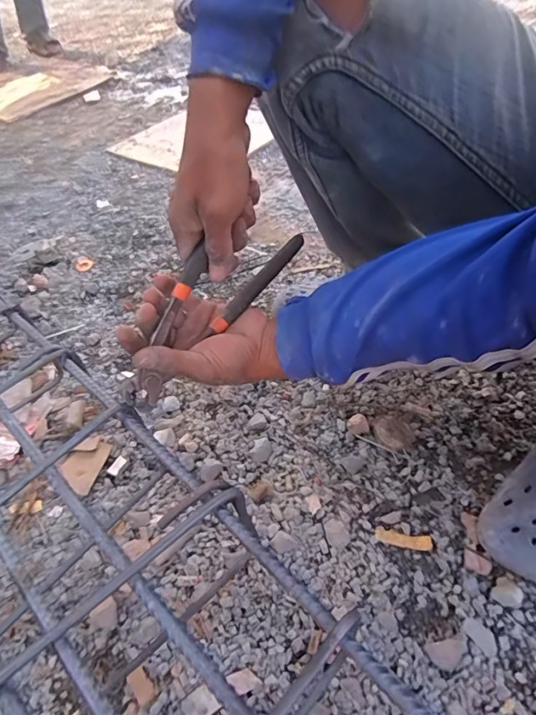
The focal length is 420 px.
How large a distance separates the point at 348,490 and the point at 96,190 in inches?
38.54

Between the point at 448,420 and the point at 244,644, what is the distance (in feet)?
1.17

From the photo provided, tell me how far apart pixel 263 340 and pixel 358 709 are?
33.6 cm

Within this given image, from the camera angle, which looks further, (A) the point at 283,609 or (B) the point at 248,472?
(B) the point at 248,472

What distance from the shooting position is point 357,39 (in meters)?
0.34

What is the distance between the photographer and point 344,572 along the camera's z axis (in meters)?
0.44

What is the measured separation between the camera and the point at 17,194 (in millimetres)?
1100

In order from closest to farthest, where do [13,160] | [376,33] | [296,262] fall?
[376,33], [296,262], [13,160]

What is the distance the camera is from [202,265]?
0.36 metres

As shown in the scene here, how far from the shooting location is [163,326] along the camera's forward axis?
35.1 cm

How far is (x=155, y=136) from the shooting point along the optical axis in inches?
49.96

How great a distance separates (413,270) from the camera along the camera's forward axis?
0.984 ft

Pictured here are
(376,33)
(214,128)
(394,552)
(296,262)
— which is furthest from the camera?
(296,262)

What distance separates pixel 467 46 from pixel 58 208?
958 mm

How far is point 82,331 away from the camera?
2.374ft

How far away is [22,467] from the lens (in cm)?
54.6

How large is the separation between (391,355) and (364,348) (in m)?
0.02

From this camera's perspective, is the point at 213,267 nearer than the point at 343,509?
Yes

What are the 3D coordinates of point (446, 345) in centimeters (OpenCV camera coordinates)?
(12.0, -0.8, 29.3)

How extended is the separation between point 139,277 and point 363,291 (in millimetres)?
595

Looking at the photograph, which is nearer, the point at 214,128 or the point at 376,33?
the point at 214,128

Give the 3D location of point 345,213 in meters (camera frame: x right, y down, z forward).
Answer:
(0.086, -0.158, 0.485)

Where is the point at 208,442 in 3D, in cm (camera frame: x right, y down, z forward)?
(-8.0, 11.4, 55.9)
